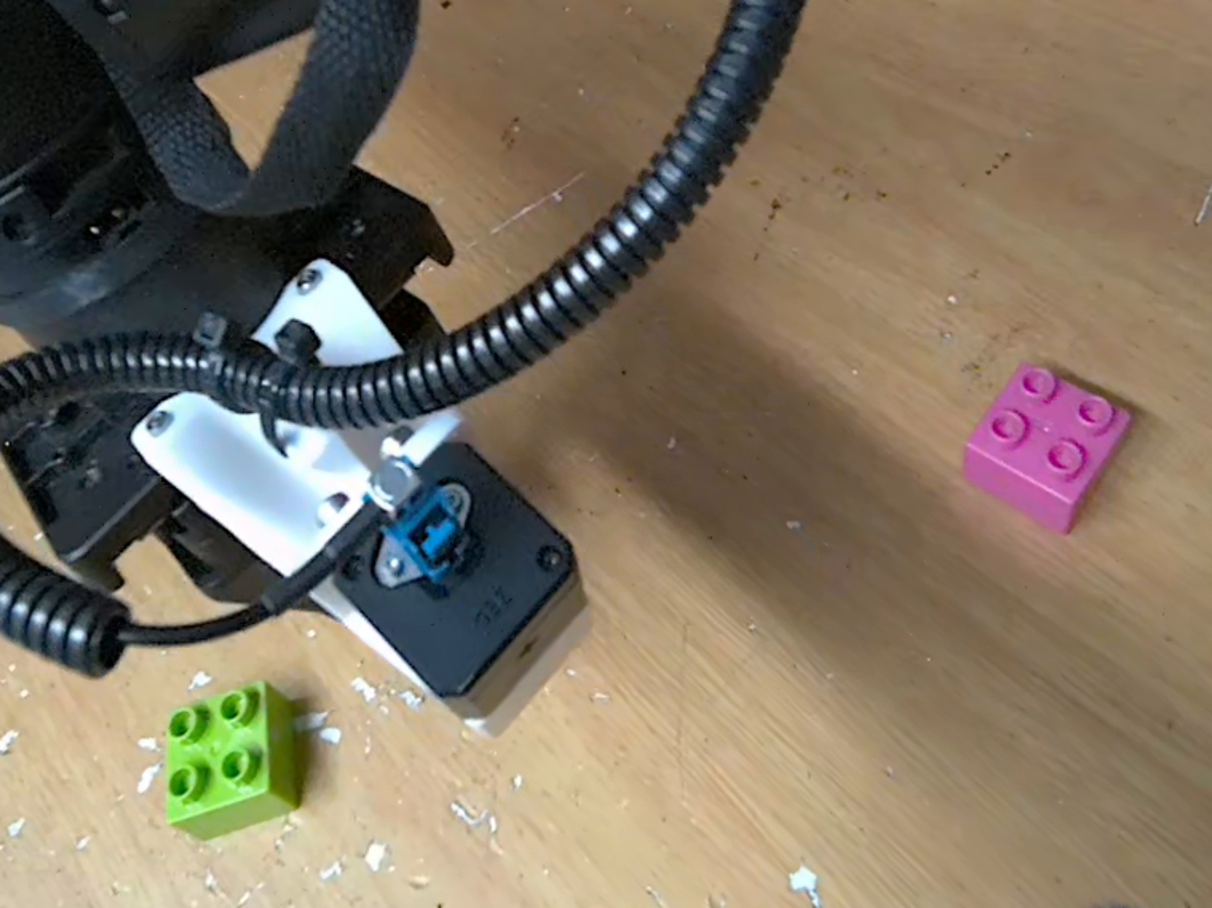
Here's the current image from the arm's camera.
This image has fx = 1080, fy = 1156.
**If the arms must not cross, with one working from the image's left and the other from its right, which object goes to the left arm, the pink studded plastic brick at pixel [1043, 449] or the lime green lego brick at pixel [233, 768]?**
the lime green lego brick

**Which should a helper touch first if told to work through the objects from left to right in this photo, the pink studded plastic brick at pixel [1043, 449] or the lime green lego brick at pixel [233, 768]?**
the lime green lego brick

